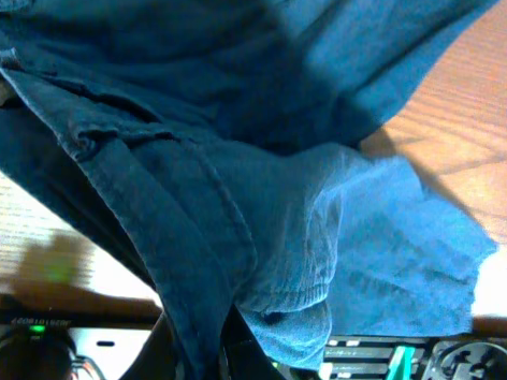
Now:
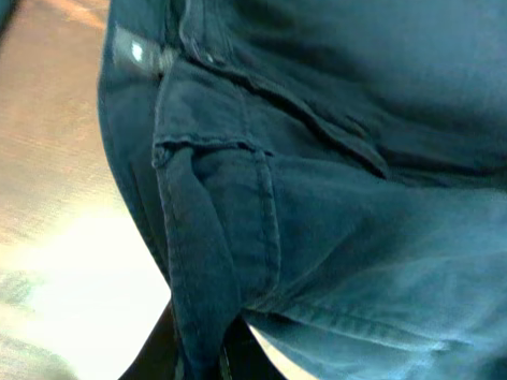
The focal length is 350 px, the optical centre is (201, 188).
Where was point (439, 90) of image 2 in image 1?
out of view
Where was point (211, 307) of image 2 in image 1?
on the gripper
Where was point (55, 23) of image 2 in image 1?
out of view
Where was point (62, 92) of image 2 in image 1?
out of view
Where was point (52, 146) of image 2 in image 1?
out of view
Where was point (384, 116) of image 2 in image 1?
out of view
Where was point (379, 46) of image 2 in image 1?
out of view
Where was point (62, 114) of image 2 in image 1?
out of view
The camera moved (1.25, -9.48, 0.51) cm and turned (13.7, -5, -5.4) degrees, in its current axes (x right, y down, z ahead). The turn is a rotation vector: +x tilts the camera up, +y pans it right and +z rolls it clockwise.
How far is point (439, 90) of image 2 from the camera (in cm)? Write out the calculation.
Same point in image 1: out of view, so can't triangulate
Estimated depth ≈ 26.0 cm
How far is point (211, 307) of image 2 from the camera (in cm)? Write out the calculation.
Same point in image 1: it moves with the camera, so can't triangulate
Estimated depth ≈ 8.3 cm
